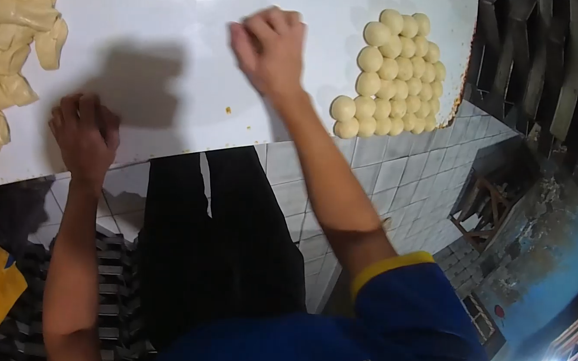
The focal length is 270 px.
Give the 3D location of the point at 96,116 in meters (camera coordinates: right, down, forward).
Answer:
(-0.258, -0.088, 0.292)

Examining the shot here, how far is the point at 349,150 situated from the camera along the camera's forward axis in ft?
5.642

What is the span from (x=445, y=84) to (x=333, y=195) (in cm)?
49.5

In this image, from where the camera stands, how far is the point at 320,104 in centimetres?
47.6

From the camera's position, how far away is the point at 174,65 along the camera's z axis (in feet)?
1.100

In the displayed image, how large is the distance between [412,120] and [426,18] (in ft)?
0.767

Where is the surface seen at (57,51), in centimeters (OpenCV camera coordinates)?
(-29.6, -17.4, 22.5)

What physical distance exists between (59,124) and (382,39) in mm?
543

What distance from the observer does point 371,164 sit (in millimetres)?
1853

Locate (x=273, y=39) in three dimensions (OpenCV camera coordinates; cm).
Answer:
(-1.5, -18.6, 32.2)

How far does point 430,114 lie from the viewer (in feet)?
1.910

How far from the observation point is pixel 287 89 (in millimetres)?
357

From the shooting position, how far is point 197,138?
0.414 metres

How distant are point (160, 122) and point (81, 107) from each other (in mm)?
127

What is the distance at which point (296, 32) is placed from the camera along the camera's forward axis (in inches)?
13.38

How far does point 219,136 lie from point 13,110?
0.366 meters

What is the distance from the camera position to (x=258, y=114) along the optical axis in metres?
0.436

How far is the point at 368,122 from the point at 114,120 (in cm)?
45.3
